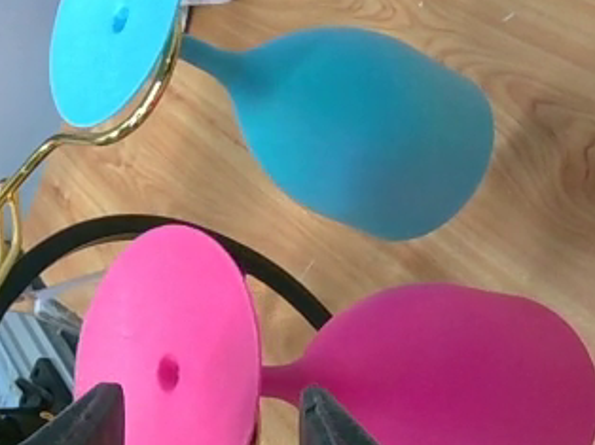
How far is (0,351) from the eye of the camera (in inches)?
31.47

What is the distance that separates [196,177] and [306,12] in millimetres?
156

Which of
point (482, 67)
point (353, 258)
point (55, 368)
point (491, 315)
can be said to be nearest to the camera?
point (491, 315)

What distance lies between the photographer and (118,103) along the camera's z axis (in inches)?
8.96

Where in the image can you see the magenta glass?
(453, 389)

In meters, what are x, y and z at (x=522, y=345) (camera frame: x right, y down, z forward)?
(0.075, 0.042, 0.252)

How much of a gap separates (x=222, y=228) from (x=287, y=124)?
0.987 ft

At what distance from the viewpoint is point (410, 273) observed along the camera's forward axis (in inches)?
18.05

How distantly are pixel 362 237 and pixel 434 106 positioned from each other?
0.605 ft

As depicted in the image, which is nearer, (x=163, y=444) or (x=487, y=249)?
(x=163, y=444)

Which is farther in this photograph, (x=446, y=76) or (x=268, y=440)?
(x=268, y=440)

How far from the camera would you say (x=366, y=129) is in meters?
0.294

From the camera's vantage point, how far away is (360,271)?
1.585 ft

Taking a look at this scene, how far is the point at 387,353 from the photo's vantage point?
0.222 meters

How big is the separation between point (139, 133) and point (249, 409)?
54.9cm

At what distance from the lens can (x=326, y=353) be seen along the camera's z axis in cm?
21.8

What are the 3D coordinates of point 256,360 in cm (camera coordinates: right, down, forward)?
(-0.9, 3.0, 16.0)

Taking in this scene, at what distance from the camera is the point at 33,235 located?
2.591 feet
